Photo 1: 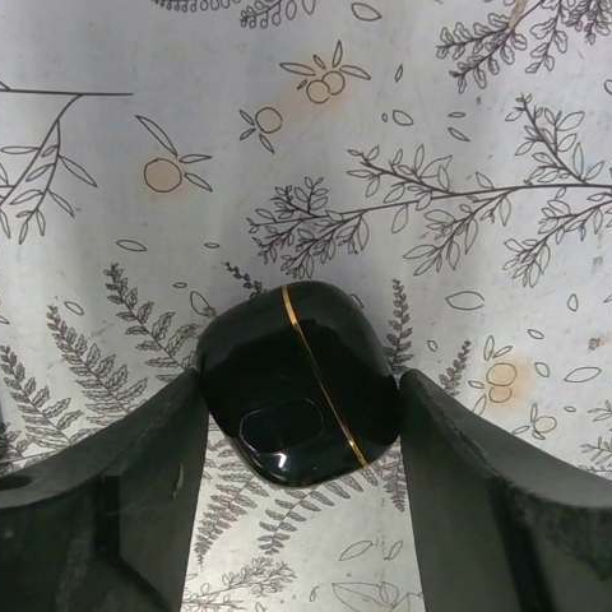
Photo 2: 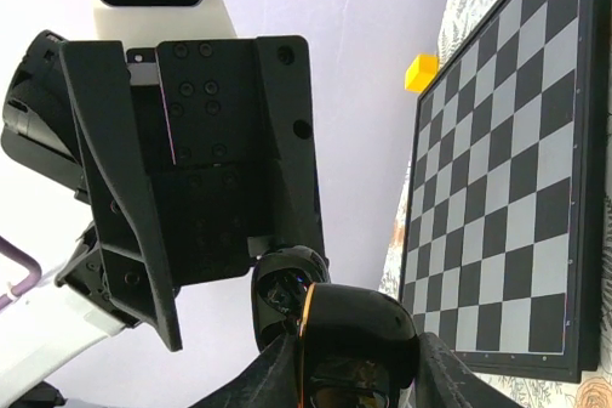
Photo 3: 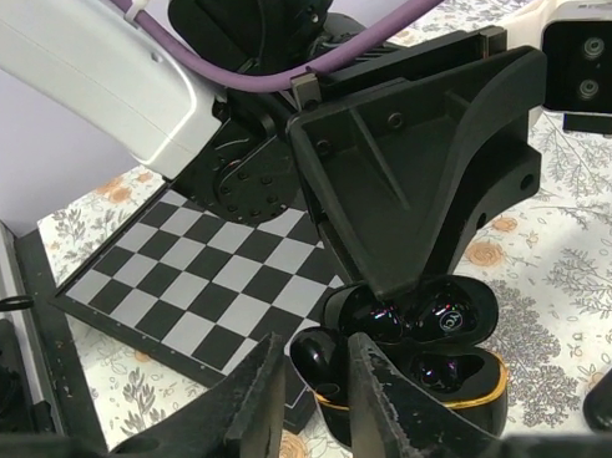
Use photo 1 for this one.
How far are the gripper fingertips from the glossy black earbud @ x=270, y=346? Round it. 1 inch.
